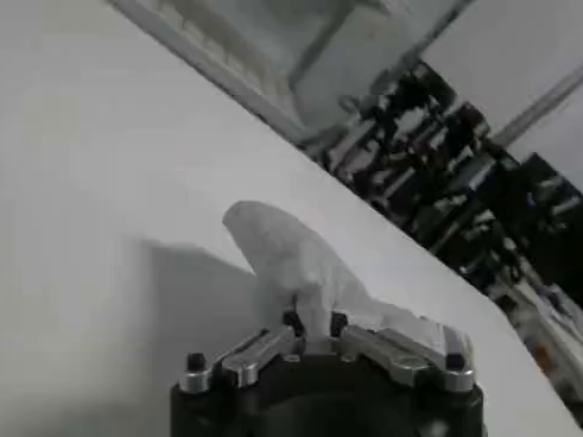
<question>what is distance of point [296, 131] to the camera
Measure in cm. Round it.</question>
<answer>99 cm.</answer>
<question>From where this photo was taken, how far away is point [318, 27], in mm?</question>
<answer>1217 mm.</answer>
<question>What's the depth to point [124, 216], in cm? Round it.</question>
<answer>27 cm.</answer>
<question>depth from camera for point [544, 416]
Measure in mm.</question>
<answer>638 mm.</answer>
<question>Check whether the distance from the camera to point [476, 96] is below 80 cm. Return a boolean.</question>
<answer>False</answer>
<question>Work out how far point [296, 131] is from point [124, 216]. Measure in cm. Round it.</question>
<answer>76 cm.</answer>
